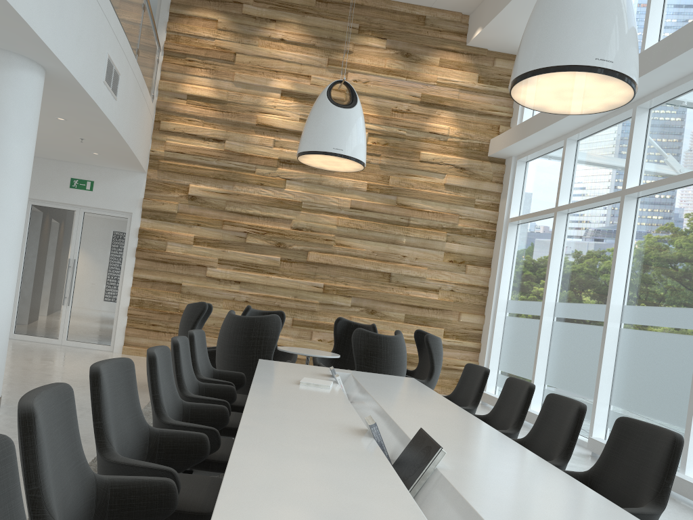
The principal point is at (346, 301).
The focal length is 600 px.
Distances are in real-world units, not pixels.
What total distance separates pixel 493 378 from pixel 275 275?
13.7 ft

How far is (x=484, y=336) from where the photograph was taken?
34.7ft

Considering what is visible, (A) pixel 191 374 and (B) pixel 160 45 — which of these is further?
(B) pixel 160 45

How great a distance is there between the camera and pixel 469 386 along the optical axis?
17.9 feet

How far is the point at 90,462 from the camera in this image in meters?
4.24

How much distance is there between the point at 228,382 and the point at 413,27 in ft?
26.9

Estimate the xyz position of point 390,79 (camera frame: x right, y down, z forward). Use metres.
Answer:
(0.77, -3.88, 10.48)

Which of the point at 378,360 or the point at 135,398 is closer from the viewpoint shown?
the point at 135,398

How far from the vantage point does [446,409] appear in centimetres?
414

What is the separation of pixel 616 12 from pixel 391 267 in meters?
6.72

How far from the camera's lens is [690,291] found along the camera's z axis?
620cm

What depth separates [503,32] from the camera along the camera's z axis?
993 centimetres

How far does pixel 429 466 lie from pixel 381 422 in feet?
3.72

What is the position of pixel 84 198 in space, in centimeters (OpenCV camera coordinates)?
(-443, -174, 1014)

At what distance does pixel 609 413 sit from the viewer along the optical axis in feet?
23.9

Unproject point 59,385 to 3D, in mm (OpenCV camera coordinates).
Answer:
(-968, 283, 2022)

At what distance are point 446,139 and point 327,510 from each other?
960cm

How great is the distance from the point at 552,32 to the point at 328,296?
6.85 meters

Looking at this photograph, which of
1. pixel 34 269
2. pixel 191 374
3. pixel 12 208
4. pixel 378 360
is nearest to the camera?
pixel 191 374

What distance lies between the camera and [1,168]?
511cm

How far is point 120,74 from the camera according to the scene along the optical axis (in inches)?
283

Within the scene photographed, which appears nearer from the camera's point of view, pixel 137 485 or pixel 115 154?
pixel 137 485

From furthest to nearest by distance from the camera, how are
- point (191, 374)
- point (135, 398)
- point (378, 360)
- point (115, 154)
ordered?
1. point (115, 154)
2. point (378, 360)
3. point (191, 374)
4. point (135, 398)
